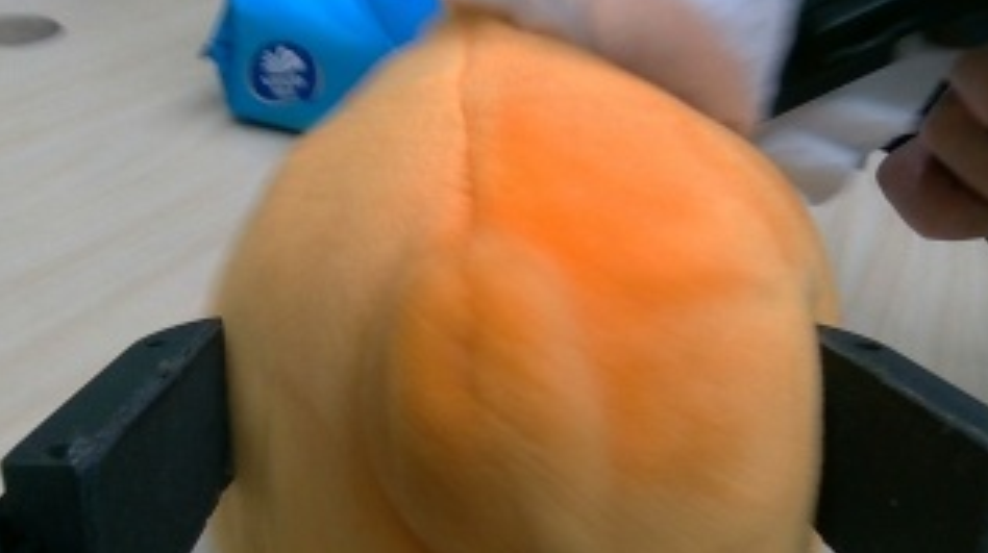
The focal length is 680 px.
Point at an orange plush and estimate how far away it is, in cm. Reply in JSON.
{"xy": [526, 295], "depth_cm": 7.2}
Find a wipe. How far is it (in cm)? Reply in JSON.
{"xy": [680, 4], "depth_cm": 9.2}
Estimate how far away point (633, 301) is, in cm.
8.1
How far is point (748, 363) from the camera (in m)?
0.068
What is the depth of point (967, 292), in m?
0.300
